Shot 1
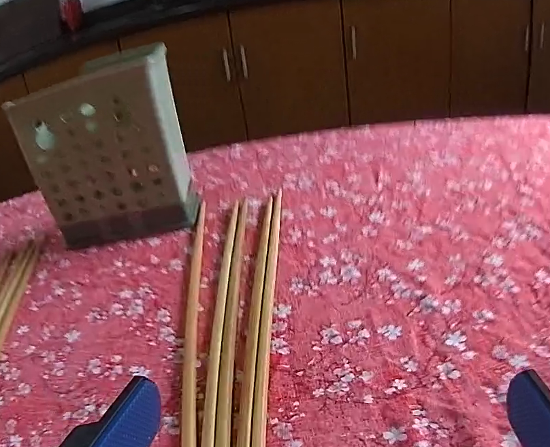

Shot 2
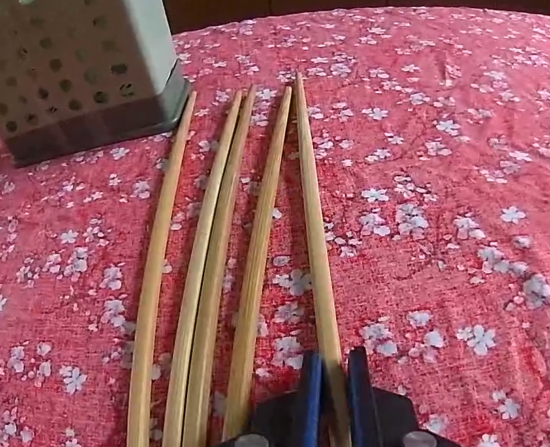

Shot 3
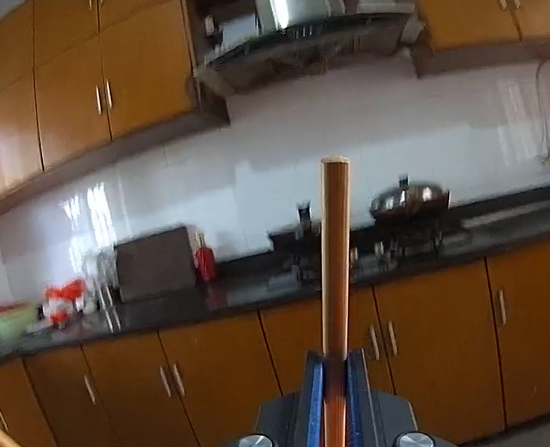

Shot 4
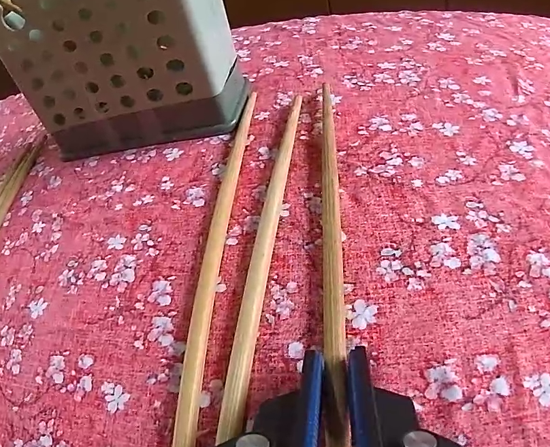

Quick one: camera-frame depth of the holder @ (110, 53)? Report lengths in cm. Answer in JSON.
{"value_cm": 19.1}
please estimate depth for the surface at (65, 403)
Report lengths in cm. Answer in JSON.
{"value_cm": 13.7}
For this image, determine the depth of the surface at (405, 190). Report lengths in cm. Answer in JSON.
{"value_cm": 16.8}
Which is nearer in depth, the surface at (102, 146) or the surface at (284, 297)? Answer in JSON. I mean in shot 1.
{"value": "surface at (284, 297)"}
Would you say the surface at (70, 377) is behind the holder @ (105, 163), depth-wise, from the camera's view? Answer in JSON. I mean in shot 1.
{"value": false}
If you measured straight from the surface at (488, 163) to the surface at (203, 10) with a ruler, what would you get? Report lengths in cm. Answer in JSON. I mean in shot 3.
{"value_cm": 147.6}
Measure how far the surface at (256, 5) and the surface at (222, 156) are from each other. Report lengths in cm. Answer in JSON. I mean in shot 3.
{"value_cm": 69.5}
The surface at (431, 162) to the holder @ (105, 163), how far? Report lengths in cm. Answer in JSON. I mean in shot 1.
{"value_cm": 29.0}
